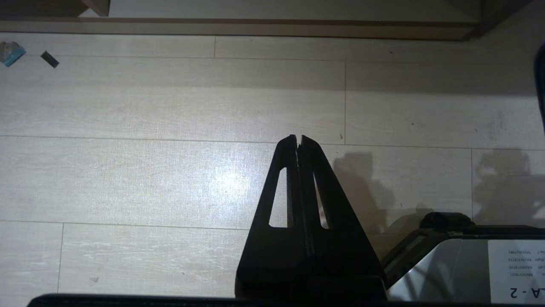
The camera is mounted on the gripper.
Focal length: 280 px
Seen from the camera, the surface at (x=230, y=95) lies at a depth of 643 millimetres.
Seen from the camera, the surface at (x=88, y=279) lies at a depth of 618 millimetres.
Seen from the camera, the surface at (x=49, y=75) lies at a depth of 655 millimetres.
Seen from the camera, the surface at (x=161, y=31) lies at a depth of 636 millimetres.
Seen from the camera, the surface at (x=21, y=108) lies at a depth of 652 millimetres.
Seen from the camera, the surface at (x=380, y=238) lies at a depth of 613 millimetres.
